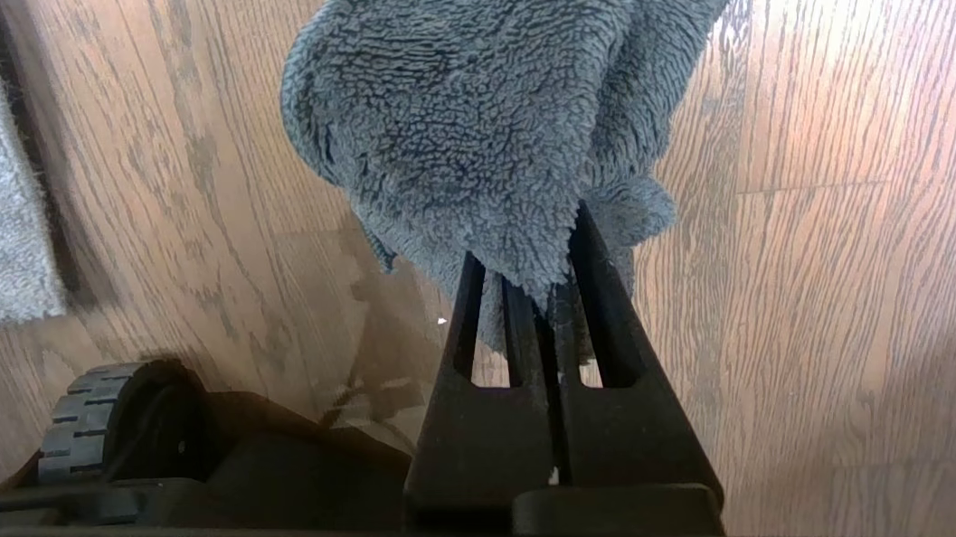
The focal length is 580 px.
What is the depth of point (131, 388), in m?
0.463
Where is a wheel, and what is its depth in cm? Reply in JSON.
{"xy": [129, 421], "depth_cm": 45.3}
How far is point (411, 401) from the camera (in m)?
0.546
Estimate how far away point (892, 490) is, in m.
0.597
